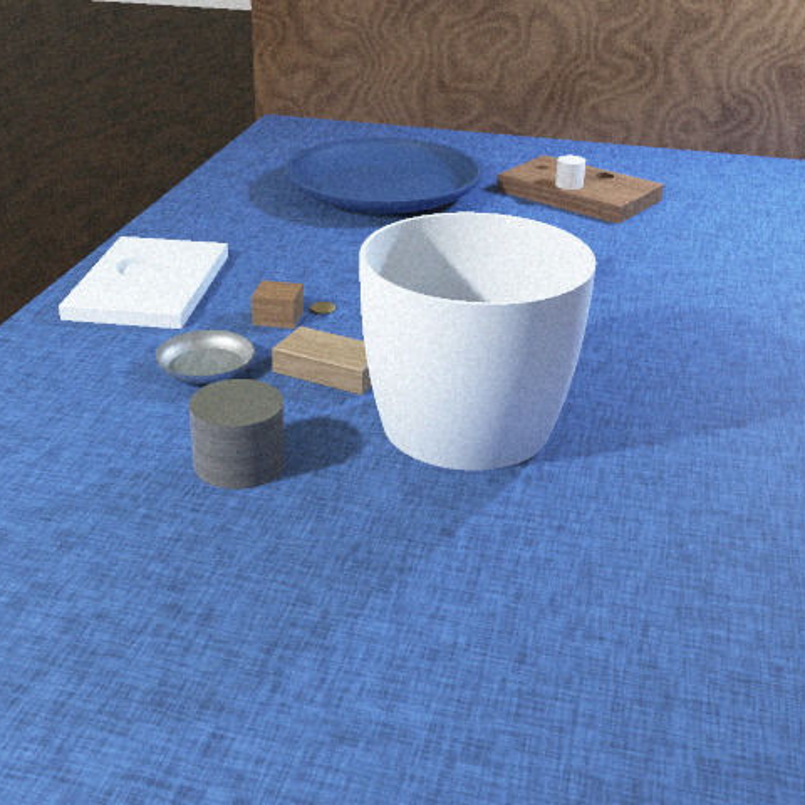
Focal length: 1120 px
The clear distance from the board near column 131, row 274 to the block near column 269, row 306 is 4.7 centimetres.
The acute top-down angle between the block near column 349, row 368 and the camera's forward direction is 66 deg.
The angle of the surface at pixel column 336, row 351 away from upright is 90 deg.
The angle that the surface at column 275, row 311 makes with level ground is 90 deg.
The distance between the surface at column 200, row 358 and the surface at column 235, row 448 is 15.3 centimetres.
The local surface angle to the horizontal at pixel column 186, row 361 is 1 deg.
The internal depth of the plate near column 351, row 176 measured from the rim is 1.8 centimetres.
